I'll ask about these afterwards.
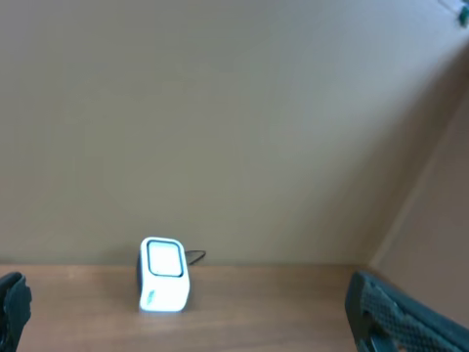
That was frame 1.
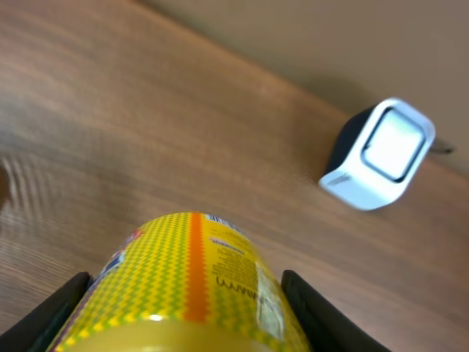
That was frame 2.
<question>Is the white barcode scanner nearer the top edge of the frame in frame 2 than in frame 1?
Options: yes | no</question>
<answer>yes</answer>
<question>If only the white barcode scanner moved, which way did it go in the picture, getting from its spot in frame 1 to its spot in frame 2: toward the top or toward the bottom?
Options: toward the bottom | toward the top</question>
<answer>toward the top</answer>
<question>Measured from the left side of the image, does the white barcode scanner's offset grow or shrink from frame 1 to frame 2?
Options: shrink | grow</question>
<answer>grow</answer>
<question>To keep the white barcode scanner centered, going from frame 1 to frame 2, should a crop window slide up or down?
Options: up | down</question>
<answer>up</answer>
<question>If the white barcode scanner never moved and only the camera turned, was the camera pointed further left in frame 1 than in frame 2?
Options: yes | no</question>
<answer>no</answer>
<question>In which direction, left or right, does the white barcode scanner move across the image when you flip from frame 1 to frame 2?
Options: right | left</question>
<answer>right</answer>
